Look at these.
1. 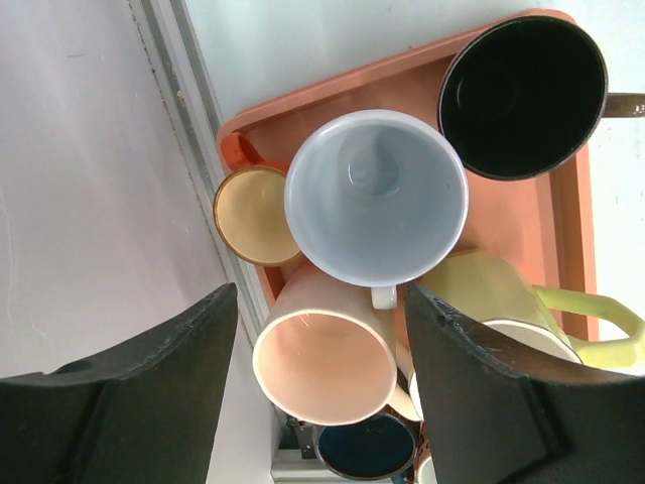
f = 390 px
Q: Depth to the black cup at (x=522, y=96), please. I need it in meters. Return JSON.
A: {"estimate_m": 0.227}
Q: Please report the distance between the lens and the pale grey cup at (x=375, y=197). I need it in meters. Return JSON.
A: {"estimate_m": 0.256}
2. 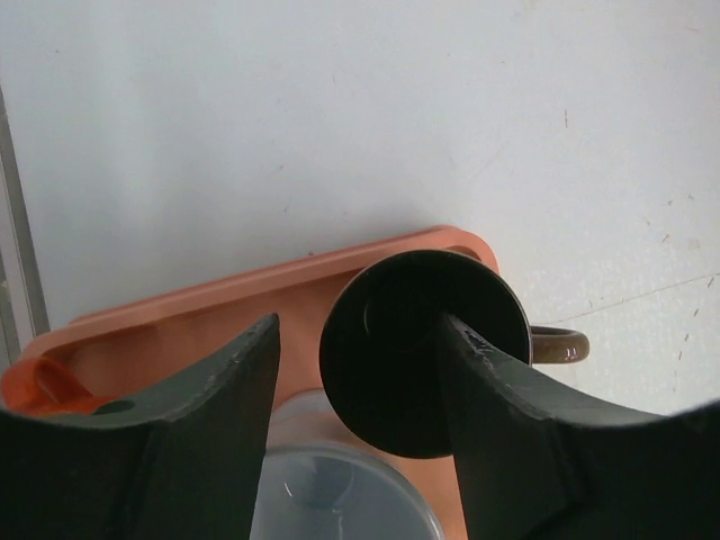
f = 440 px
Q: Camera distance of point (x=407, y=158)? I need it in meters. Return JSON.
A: {"estimate_m": 0.239}
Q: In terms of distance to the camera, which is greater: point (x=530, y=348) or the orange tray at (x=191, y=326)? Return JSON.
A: {"estimate": "orange tray at (x=191, y=326)"}
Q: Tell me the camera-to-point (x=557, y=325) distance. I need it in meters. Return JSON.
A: {"estimate_m": 0.247}
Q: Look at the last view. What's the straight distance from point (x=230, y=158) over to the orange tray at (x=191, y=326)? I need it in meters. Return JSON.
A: {"estimate_m": 0.090}
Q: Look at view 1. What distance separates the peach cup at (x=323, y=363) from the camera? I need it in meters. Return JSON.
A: {"estimate_m": 0.290}
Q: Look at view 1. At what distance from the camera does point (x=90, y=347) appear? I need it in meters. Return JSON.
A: {"estimate_m": 0.240}
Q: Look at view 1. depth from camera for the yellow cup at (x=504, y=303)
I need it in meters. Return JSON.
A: {"estimate_m": 0.195}
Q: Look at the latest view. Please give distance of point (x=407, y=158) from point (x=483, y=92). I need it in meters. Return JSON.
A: {"estimate_m": 0.056}
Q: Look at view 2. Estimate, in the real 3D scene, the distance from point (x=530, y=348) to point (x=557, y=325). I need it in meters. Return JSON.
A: {"estimate_m": 0.121}
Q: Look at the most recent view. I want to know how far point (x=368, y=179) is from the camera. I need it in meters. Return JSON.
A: {"estimate_m": 0.238}
